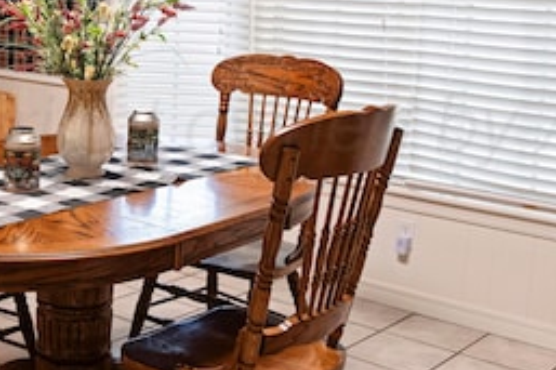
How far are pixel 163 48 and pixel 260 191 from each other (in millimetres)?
2127

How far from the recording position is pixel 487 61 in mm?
3945

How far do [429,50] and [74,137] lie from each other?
192 centimetres

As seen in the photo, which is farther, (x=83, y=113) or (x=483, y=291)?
(x=483, y=291)

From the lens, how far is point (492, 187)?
399 centimetres

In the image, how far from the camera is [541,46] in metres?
3.82

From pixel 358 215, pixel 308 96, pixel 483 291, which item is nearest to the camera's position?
pixel 358 215

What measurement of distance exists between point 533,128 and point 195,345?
1988 millimetres

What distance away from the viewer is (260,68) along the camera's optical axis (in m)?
3.43

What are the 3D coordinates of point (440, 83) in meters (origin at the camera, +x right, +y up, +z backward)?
(0.65, 0.41, -4.07)

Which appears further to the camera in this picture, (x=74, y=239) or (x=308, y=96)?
(x=308, y=96)

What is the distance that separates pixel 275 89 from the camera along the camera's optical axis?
340 cm

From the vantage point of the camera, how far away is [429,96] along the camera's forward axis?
410cm

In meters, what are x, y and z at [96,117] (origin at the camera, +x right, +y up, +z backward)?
(-0.49, 0.18, -2.59)

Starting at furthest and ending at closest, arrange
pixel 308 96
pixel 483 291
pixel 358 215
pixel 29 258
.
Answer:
pixel 483 291
pixel 308 96
pixel 358 215
pixel 29 258

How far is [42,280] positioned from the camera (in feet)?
6.40

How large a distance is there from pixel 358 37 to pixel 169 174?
1.71 m

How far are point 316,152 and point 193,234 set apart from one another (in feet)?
1.18

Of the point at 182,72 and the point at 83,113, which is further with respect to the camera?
the point at 182,72

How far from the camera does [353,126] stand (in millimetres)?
2075

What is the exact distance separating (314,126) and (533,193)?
211 cm

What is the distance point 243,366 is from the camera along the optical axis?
213 centimetres

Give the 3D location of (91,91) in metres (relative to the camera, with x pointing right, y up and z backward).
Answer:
(-0.49, 0.25, -2.57)
